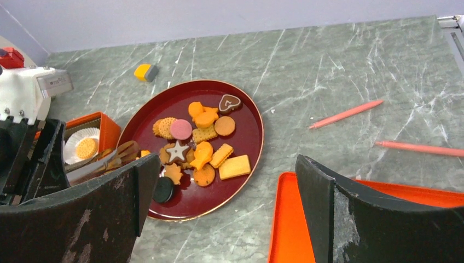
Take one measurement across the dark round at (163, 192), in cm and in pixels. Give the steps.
Real size ≈ 4.4 cm
Edges: (160, 203), (168, 178)
Size in the image = sqrt((168 - 160)^2 + (203 - 178)^2) = 26 px
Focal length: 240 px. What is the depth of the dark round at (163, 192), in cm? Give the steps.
Depth = focal length * real size / size in the image = 240 * 4.4 / 26 = 40.6 cm
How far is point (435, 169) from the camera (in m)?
0.356
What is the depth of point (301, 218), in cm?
36.1
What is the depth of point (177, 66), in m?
0.614
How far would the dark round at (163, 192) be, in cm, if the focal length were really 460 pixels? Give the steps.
Depth = focal length * real size / size in the image = 460 * 4.4 / 26 = 77.8 cm
